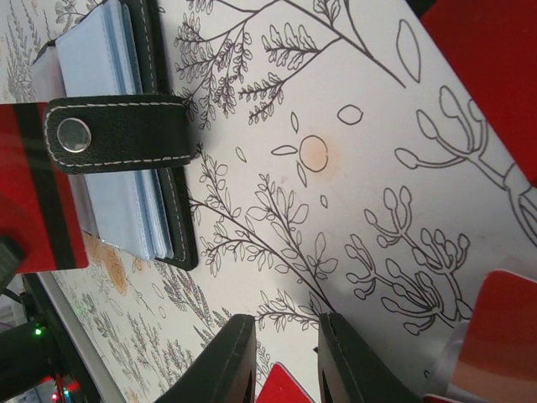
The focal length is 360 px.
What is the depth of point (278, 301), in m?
0.110
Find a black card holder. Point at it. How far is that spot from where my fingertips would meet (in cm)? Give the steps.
Where the fingertips would meet: pixel (292, 332), depth ≈ 9.5 cm
Black card holder: pixel (146, 115), depth ≈ 10.5 cm
Forward = object depth - fingertip depth = 10.5 - 9.5 = 1.0 cm
Right of the fingertips ≈ -4.3 cm
Down from the fingertips ≈ -6.0 cm
Straight-line distance = √(forward² + right² + down²) = √(1.0² + (-4.3)² + (-6.0)²) = 7.4 cm
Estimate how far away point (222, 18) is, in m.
0.099
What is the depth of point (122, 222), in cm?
15.2
